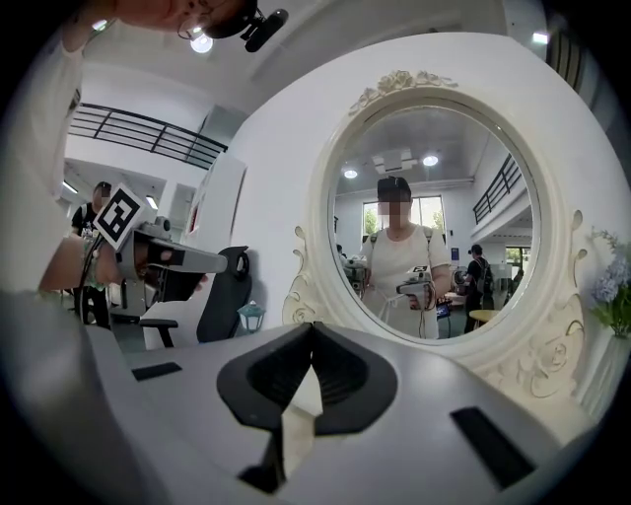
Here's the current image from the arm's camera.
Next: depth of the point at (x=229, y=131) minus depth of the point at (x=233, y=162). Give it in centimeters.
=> The point at (x=229, y=131) sits 220.9 cm further back.
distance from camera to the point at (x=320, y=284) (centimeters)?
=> Roughly 31.8 cm.
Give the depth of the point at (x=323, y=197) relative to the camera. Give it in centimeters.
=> About 36.4 cm from the camera.
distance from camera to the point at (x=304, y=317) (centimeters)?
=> Roughly 32.6 cm from the viewpoint.
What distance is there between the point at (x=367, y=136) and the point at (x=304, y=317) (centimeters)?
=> It's about 49.6 cm.
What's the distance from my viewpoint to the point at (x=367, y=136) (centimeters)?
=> The depth is 33.9 cm.
